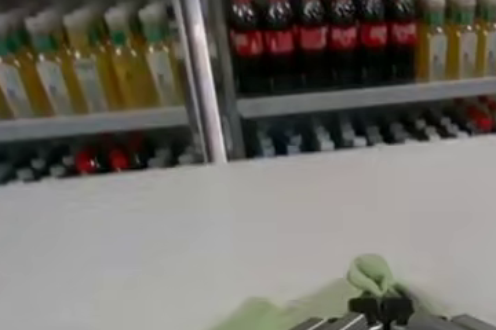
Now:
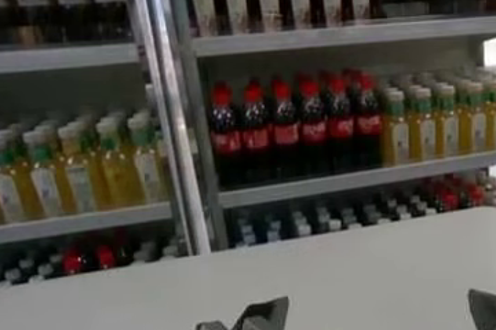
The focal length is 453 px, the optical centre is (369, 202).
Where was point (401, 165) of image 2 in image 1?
[435, 82]
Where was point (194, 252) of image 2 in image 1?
[210, 161]
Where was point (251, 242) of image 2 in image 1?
[270, 155]
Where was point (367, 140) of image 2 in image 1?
[401, 52]
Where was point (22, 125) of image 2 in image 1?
[23, 10]
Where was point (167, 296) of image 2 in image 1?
[183, 206]
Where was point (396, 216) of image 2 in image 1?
[424, 137]
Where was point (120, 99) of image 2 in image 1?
out of view
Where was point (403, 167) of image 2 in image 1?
[436, 84]
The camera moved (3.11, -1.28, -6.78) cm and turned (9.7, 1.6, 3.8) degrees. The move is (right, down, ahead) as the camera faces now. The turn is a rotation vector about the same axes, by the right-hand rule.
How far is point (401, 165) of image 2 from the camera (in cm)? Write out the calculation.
Match in image 1: (435, 82)
Lens distortion: small
Without the rotation = (435, 82) rotated by (-9.7, -1.6, -3.8) degrees = (415, 158)
Shift in x = 415 − 401 = 14 px
Pixels from centre = 415 − 369 = 46 px
Depth = (focal length × move right − pixels from centre × move ahead) ÷ shift = (453 × 3.11 − 46 × (-6.78)) ÷ 14 = (1408.83 − (-311.88)) ÷ 14 = 1720.71 ÷ 14 = 122.9 cm
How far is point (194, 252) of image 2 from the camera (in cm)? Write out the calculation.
Match in image 1: (210, 161)
Lens distortion: small
Without the rotation = (210, 161) rotated by (-9.7, -1.6, -3.8) degrees = (196, 249)
Shift in y = 249 − 252 = -3 px, too small to triangulate
Depth ≈ 102.6 cm
